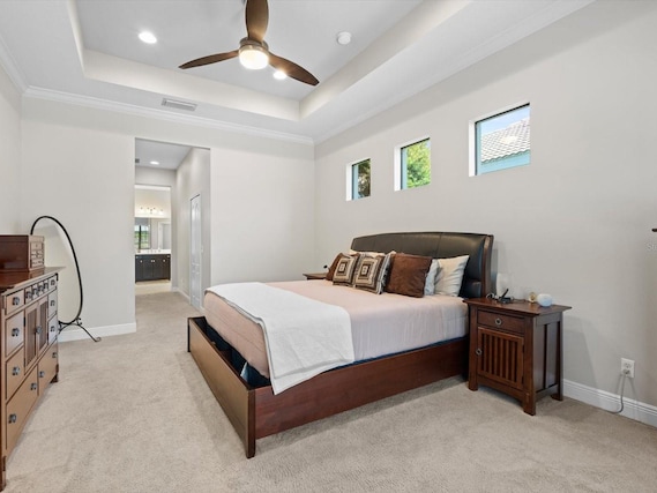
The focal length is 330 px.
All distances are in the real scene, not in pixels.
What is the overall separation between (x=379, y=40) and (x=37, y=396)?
4289 mm

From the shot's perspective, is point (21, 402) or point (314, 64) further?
point (314, 64)

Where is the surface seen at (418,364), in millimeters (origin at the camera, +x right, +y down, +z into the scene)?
(690, 907, 2528)

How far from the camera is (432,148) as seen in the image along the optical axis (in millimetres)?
3725

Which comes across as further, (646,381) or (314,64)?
(314,64)

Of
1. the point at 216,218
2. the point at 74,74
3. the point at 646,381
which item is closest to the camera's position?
the point at 646,381

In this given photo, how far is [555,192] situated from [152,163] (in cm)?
791

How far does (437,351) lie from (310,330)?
1.20 metres

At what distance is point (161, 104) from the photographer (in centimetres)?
436

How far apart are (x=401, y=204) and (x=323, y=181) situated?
2009 millimetres

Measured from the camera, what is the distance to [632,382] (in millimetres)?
2254

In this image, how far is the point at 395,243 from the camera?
393 centimetres

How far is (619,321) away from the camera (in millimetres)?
2320

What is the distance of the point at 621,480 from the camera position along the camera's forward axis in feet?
5.41

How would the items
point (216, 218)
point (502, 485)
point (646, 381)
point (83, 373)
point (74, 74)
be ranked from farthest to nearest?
point (216, 218), point (74, 74), point (83, 373), point (646, 381), point (502, 485)

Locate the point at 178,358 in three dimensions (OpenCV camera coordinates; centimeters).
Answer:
(-155, 115, 331)

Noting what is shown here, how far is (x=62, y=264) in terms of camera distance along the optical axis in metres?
4.04

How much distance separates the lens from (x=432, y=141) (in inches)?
147

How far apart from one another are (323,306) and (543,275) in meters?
1.85

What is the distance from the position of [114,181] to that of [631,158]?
537 centimetres

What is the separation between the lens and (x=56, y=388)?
2.62m

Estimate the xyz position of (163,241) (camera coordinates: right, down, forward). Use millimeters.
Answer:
(-5349, -151, 10395)
